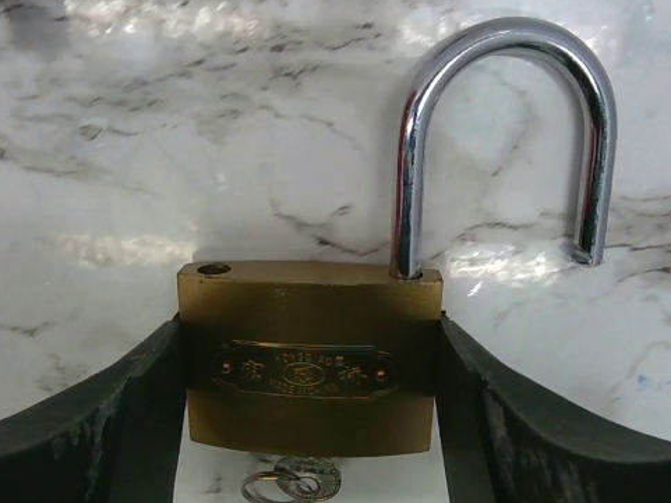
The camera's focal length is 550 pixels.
Guess how far the spot at (391,231) is from the lens.
A. 756 mm B. 249 mm C. 143 mm D. 434 mm
C.
Report the depth value at the spot at (244,133).
A. 138 mm B. 35 mm C. 70 mm D. 272 mm
A.
Where along the depth axis is the spot at (387,346), counting from the camera?
A. 137 mm B. 282 mm
A.
